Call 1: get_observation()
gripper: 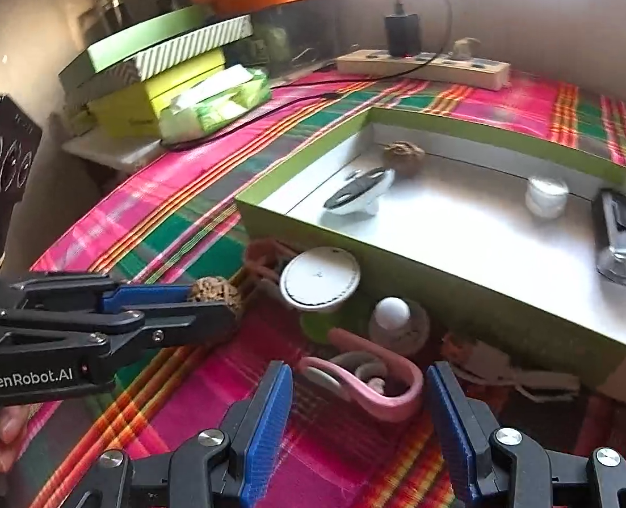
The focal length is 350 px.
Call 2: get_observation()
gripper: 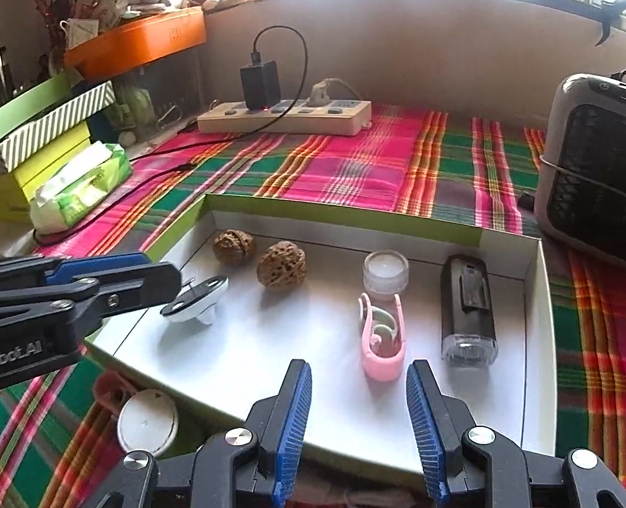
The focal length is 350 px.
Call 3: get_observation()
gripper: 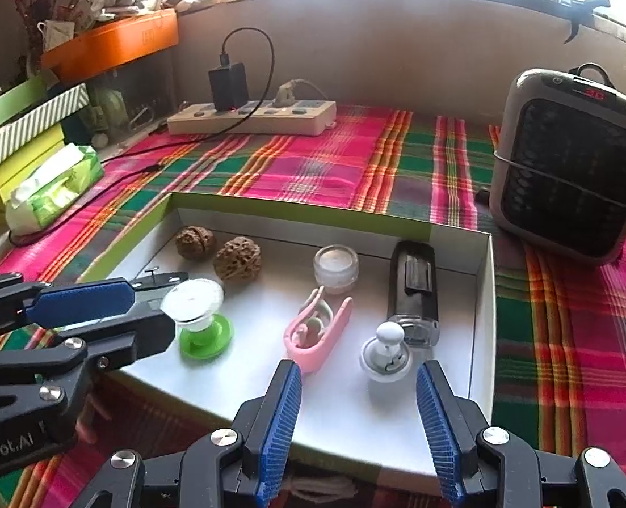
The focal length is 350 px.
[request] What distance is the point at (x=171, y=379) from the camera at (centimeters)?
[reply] 17.5
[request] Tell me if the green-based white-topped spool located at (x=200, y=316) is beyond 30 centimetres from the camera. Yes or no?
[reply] no
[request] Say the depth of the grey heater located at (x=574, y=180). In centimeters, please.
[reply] 17.9
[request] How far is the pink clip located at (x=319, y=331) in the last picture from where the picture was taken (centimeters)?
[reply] 17.7
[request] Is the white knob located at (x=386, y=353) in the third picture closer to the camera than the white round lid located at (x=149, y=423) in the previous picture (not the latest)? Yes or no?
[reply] no
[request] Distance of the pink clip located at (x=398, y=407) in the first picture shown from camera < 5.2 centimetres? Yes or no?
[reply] no
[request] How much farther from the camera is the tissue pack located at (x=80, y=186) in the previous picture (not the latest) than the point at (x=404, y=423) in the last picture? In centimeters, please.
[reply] 20.0
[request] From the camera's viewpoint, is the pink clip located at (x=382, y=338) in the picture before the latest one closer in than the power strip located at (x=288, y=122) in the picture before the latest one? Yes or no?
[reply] yes
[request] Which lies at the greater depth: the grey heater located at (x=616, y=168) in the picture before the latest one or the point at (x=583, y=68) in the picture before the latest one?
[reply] point at (x=583, y=68) in the picture before the latest one
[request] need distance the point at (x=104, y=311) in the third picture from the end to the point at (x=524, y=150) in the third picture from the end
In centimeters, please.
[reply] 27.0
